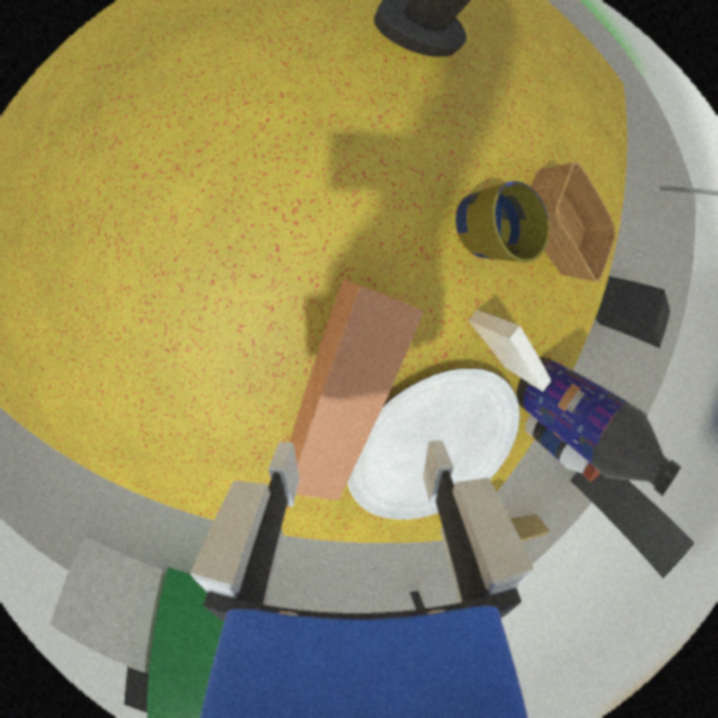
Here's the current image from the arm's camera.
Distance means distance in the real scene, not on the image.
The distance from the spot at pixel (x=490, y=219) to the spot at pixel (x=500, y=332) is 8 cm.
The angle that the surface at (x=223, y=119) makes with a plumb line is 90 deg.
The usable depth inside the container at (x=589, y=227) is 5 cm.
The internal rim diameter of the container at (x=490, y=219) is 6 cm.
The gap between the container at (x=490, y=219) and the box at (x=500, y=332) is 5 cm.
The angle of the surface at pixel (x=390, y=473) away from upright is 90 deg.
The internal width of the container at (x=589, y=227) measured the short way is 8 cm.
